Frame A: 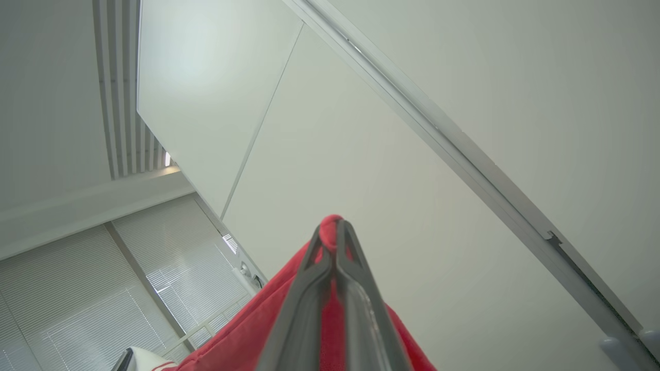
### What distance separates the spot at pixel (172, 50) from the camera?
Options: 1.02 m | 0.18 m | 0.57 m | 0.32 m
1.02 m

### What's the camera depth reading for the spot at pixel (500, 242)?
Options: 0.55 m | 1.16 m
0.55 m

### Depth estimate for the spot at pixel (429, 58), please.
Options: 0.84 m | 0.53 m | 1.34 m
0.53 m

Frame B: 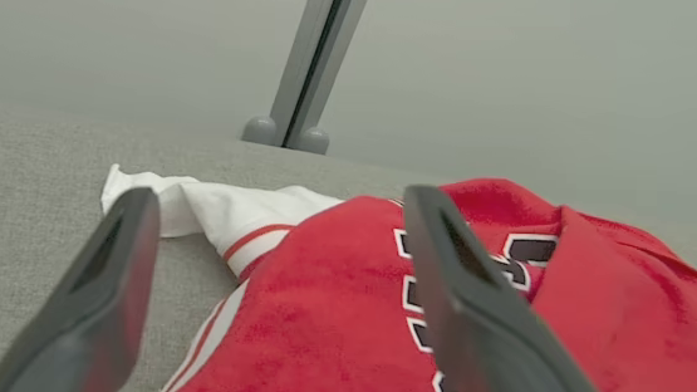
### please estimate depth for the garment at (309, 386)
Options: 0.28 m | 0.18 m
0.18 m

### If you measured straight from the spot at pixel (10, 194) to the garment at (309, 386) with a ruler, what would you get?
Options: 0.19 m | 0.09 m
0.19 m

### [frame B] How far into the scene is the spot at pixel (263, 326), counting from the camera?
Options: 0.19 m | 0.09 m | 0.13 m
0.19 m

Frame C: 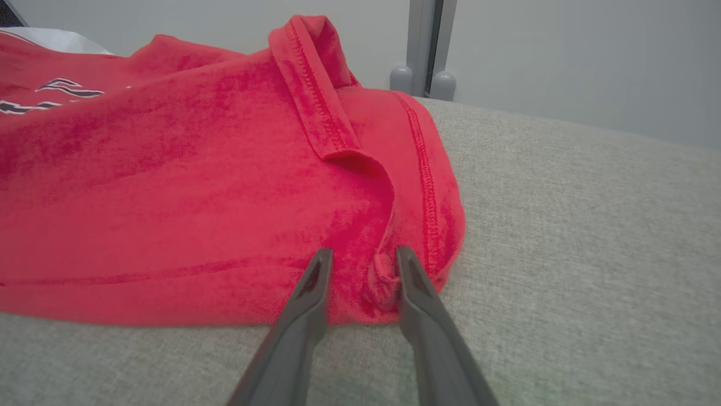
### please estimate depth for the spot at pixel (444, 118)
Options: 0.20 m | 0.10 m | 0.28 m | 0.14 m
0.20 m

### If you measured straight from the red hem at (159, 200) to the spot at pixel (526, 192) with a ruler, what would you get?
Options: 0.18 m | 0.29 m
0.18 m

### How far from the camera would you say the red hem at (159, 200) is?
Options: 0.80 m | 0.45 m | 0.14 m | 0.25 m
0.14 m

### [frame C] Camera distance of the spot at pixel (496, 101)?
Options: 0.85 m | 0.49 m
0.49 m

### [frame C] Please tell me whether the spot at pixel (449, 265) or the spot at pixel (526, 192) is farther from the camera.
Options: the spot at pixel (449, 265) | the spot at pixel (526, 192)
the spot at pixel (526, 192)

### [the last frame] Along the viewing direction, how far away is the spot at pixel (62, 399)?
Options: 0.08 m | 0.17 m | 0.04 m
0.08 m

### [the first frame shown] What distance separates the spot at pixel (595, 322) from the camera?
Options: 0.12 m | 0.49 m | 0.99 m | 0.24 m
0.49 m

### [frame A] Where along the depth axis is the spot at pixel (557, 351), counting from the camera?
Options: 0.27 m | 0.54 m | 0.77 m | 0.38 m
0.54 m

